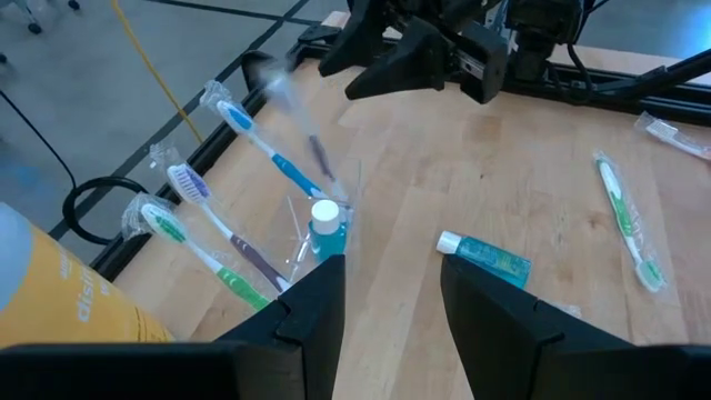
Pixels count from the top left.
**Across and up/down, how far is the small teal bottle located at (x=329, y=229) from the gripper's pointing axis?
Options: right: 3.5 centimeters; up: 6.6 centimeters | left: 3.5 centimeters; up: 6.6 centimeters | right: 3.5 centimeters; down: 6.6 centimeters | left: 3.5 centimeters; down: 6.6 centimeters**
left: 3.5 centimeters; down: 6.6 centimeters

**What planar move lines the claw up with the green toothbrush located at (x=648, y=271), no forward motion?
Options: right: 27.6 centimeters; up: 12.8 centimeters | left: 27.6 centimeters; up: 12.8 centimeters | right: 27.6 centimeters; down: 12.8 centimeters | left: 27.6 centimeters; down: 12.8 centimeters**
right: 27.6 centimeters; down: 12.8 centimeters

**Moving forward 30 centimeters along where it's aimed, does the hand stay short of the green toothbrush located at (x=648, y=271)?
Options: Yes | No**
No

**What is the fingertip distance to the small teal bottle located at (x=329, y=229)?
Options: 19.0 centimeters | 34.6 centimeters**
19.0 centimeters

